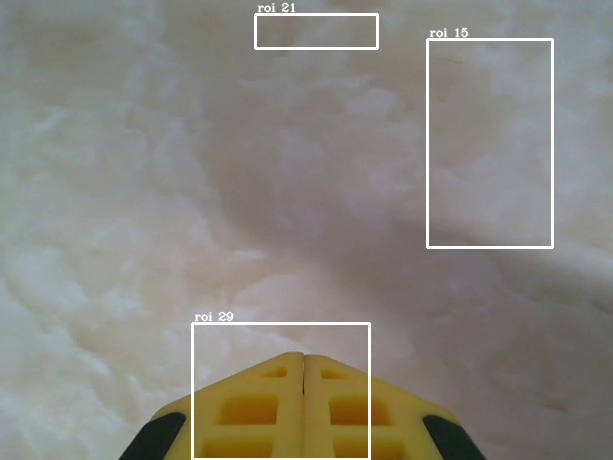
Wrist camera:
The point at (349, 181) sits 17 centimetres from the camera.
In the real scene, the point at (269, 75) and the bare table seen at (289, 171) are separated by 5 centimetres, point to point.
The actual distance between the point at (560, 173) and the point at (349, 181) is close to 9 centimetres.
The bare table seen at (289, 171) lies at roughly 17 centimetres from the camera.
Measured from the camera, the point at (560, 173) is 16 centimetres away.
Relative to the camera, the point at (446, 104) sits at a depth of 17 centimetres.
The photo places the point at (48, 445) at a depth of 17 centimetres.
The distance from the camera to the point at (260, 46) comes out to 18 centimetres.
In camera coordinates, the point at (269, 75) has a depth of 17 centimetres.
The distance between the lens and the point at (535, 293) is 16 centimetres.
